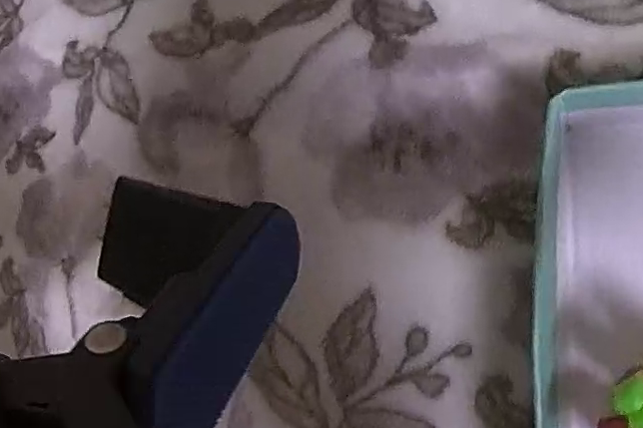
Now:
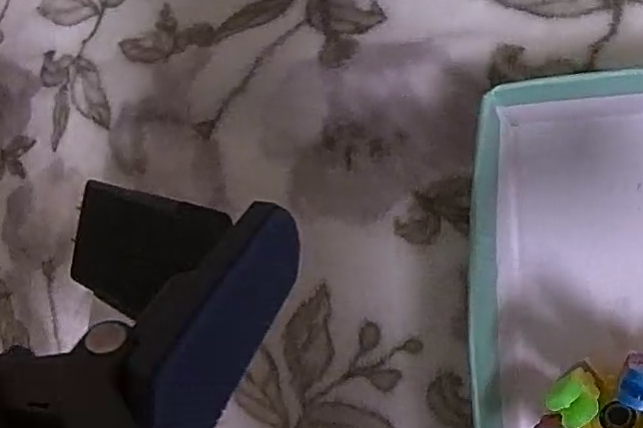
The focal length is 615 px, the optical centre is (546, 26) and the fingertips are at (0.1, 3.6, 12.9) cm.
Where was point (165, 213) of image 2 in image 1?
[200, 211]
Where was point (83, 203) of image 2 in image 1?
[112, 199]
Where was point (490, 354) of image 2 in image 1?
[550, 358]
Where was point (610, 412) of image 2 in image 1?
out of view
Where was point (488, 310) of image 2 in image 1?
[550, 315]
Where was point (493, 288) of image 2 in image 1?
[554, 293]
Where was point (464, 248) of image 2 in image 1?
[524, 253]
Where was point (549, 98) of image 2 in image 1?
[611, 104]
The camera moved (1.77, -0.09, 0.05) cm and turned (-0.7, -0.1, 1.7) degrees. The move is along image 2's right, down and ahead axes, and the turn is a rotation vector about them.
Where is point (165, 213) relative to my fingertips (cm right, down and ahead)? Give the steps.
Match in image 1: (200, 211)
Lens distortion: too large to triangulate
Depth ≈ 15.2 cm
Right of the camera ≈ -11.4 cm
Down from the camera ≈ 5.6 cm
From the fingertips = (right, down, depth) − fingertips = (-11.4, 5.6, 15.2) − (0.1, 3.6, 12.9) = (-11.5, 2.0, 2.3) cm
Would closing now pinch that exact spot? no
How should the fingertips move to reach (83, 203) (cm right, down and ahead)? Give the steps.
Match in image 1: (112, 199)
Lens distortion: too large to triangulate
Depth ≈ 15.9 cm
Right of the camera ≈ -15.8 cm
Down from the camera ≈ 6.0 cm
From the fingertips = (right, down, depth) − fingertips = (-15.8, 6.0, 15.9) − (0.1, 3.6, 12.9) = (-15.9, 2.4, 3.0) cm
Would closing now pinch that exact spot? no
